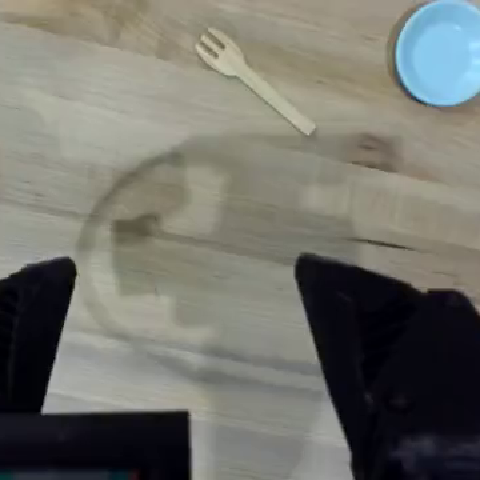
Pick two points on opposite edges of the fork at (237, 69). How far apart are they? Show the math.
Real size: about 9.9 cm
Edge pixels: (202, 34), (293, 125)
Size in the image = sqrt((293 - 202)^2 + (125 - 34)^2) = 129 px
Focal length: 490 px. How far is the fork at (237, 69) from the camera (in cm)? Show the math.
Distance = focal length * real size / size in the image = 490 * 9.9 / 129 = 37.6 cm
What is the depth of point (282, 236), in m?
0.400
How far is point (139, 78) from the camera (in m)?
0.379
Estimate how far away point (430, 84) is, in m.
0.385
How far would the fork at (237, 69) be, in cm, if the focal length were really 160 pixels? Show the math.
Distance = focal length * real size / size in the image = 160 * 9.9 / 129 = 12.3 cm
